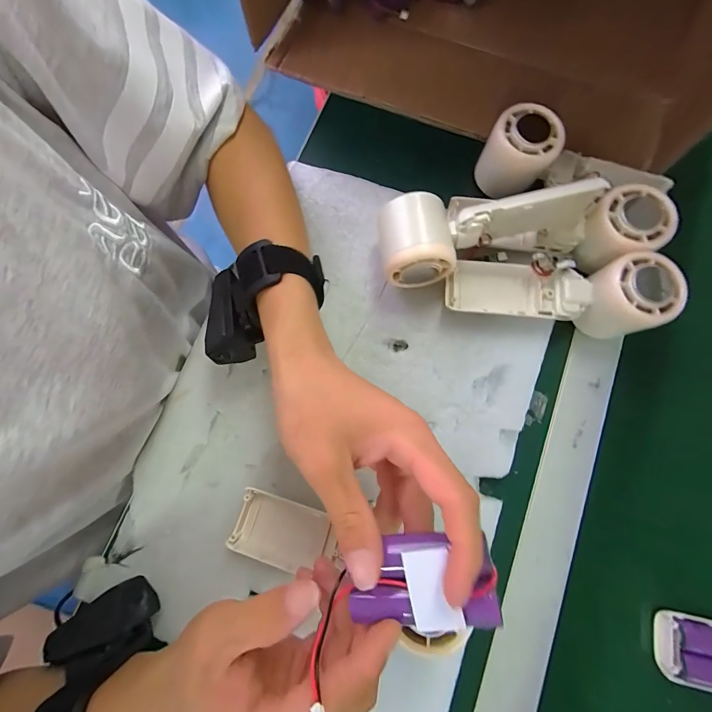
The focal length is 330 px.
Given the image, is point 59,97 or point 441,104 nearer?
point 59,97

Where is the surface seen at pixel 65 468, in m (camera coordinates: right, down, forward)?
(-0.182, 0.071, 0.209)

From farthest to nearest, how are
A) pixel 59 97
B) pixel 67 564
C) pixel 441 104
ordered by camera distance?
pixel 441 104
pixel 67 564
pixel 59 97

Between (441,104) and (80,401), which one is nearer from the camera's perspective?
(80,401)

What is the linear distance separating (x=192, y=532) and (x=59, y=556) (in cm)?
9.8

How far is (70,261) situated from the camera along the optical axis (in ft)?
0.54

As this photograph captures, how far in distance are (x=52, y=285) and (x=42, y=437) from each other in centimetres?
7.7

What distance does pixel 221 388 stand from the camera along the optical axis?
0.28 metres

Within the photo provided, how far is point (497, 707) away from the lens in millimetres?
250

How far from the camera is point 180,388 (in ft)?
0.92

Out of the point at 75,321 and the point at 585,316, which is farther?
the point at 585,316

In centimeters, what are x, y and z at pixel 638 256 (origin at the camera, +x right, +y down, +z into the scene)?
(21.3, -7.5, 25.1)

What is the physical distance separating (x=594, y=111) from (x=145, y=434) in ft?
1.78

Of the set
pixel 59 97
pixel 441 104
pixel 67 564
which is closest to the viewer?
pixel 59 97

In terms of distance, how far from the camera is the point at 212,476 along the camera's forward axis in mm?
263

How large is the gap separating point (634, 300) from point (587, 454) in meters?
0.12

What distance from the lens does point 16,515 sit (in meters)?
0.18

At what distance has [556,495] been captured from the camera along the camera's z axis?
0.891 ft

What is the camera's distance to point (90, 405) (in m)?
0.19

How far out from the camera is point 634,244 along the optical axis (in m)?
0.25

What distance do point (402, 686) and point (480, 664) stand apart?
15.2 cm

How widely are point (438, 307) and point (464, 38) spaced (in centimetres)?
29.8

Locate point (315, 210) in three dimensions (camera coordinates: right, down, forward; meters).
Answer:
(-0.038, -0.137, 0.313)
